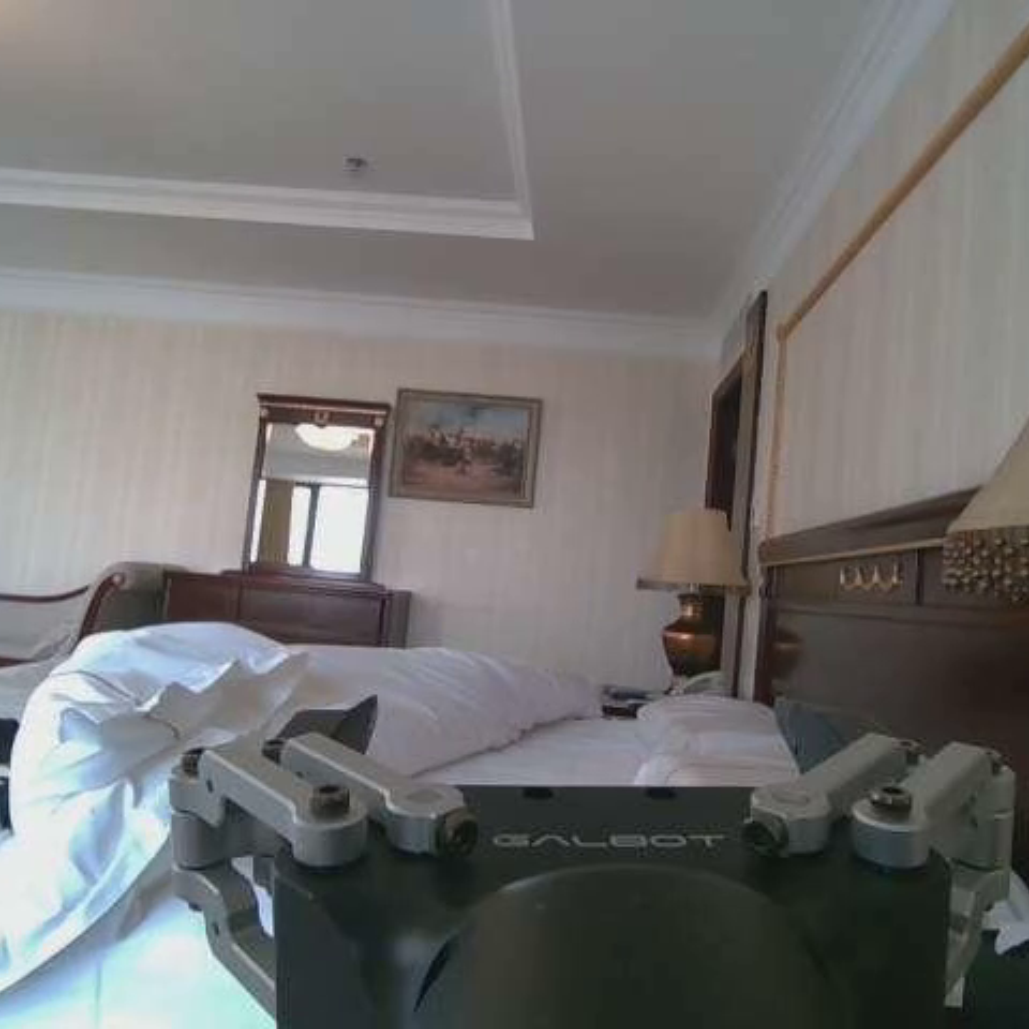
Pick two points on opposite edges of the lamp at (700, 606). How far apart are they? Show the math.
Actual span ≈ 56.5 cm
Opposite edges: (670, 514), (717, 657)
Apparent span = √((717 - 670)² + (657 - 514)²) = 151 px
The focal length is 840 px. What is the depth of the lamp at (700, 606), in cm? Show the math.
Distance from the camera = focal length · actual span / apparent span = 840 · 56.5 / 151 = 314.3 cm
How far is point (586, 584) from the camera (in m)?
4.49
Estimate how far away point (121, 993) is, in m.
0.87
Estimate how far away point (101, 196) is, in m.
3.70
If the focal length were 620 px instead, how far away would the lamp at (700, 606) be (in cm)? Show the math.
Distance from the camera = focal length · actual span / apparent span = 620 · 56.5 / 151 = 232.0 cm
